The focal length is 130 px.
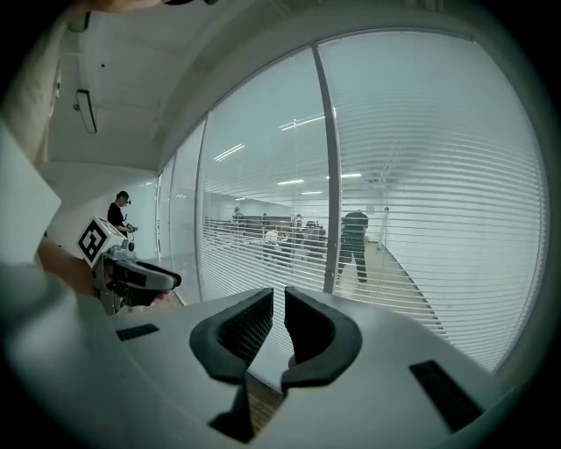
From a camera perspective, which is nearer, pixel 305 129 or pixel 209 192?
pixel 305 129

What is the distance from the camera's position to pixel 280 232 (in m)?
0.558

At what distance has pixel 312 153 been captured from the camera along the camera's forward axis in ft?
1.531

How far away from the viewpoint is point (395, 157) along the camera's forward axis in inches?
12.25

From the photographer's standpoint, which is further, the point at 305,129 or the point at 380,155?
the point at 305,129

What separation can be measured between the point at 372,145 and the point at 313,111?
0.284 metres

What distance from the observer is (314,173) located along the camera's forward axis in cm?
46.6

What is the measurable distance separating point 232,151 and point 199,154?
533 mm

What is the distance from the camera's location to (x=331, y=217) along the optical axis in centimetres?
43.4

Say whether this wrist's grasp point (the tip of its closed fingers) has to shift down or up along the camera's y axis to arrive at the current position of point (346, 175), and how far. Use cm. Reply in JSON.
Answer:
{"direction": "up", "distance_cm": 21.2}

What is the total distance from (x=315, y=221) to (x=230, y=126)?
33.77 inches

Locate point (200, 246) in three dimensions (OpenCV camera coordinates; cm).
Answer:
(-66.2, 19.8, 100.2)

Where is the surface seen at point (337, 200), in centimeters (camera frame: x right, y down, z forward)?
(19.7, -7.7, 42.1)

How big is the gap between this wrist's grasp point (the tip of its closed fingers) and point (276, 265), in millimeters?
482

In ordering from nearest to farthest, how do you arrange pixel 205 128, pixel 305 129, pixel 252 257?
pixel 305 129 < pixel 252 257 < pixel 205 128

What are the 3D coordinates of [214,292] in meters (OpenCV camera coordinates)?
(-0.509, 0.541, 0.904)

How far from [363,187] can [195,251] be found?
50.35 inches

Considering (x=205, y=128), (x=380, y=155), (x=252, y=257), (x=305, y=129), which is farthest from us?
(x=205, y=128)

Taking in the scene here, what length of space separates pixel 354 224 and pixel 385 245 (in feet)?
0.382

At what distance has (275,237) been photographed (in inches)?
22.43

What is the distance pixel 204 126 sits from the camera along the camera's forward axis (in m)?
0.987

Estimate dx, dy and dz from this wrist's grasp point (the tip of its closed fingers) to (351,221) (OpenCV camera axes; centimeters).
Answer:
(24.1, -5.9, 28.9)

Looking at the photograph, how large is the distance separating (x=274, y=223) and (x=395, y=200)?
1.491 ft

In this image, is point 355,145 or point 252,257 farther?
point 252,257

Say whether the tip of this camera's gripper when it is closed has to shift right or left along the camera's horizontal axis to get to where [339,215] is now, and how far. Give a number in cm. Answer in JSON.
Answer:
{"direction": "right", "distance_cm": 20.8}

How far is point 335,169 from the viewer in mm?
420

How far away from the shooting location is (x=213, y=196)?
86.5 cm
